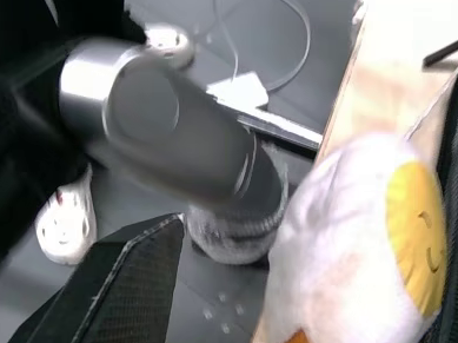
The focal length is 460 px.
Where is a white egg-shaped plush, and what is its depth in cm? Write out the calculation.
Position in the image: (359, 252)
Endpoints: (308, 337), (426, 165)
Span in the image = √((426 − 308)² + (337 − 165)²) = 209 px
True span ≈ 7.4 cm
Distance = focal length × true span ÷ span in the image = 460 × 7.4 ÷ 209 = 16.3 cm
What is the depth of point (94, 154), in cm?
32.2
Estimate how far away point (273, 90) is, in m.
1.043
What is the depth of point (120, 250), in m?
0.077
